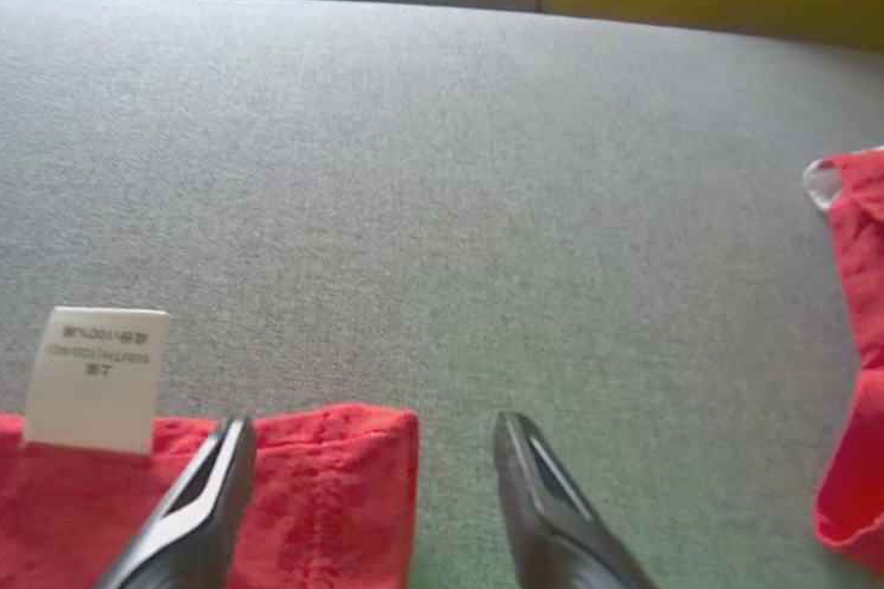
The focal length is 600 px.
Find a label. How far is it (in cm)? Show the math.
Position in the image: (96, 379)
Opposite edges: (87, 448), (103, 308)
Span in pixels = √((103 - 87)² + (448 - 308)²) = 141 px
Real span ≈ 3.1 cm
Depth = focal length × real span / span in pixels = 600 × 3.1 / 141 = 13.2 cm
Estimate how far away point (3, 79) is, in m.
0.21
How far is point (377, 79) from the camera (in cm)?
22.4
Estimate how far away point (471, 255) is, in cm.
17.1
